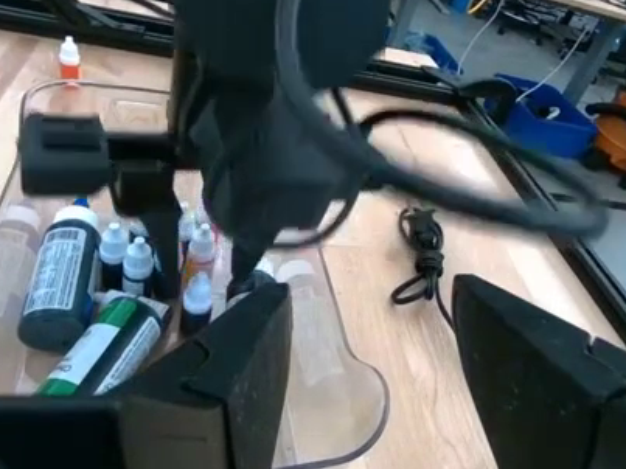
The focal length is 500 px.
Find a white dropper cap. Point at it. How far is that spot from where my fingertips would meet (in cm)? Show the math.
Where the fingertips would meet: pixel (373, 296), depth ≈ 10.9 cm
White dropper cap: pixel (114, 244), depth ≈ 30.8 cm
Ahead = object depth - fingertip depth = 30.8 - 10.9 = 19.9 cm
Right of the fingertips ≈ -14.0 cm
Down from the fingertips ≈ 0.3 cm
Distance = sqrt(ahead^2 + right^2 + down^2) = sqrt(19.9^2 + (-14.0)^2 + 0.3^2) = 24.3 cm
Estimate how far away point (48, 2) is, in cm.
53.7
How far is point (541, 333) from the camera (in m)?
0.076
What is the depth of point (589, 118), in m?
2.775
